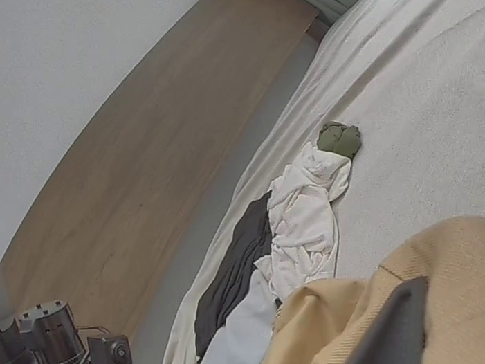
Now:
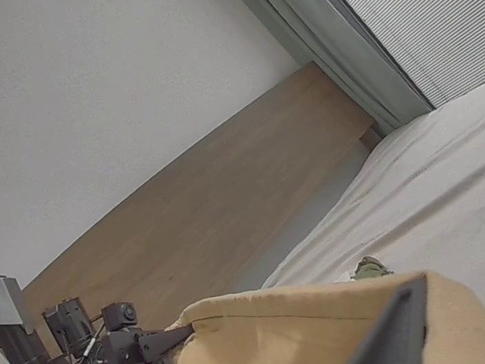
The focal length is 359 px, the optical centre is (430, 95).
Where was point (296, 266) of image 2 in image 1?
[262, 162]
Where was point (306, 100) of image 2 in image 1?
[245, 0]
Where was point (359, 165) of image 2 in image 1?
[310, 57]
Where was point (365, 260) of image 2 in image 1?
[326, 126]
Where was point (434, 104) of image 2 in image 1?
out of view
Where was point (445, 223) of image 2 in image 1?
[399, 65]
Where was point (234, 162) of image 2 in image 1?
[181, 75]
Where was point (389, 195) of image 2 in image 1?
[342, 66]
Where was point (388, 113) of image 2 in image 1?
out of view
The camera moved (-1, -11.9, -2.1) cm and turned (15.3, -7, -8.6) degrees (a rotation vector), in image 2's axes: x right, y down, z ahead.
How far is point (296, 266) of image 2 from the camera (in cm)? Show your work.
Same point in image 1: (262, 162)
Lens distortion: too large to triangulate
Depth by eye ≈ 91.2 cm
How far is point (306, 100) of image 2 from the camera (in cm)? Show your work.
Same point in image 1: (245, 0)
Lens distortion: too large to triangulate
Depth by eye ≈ 141.0 cm
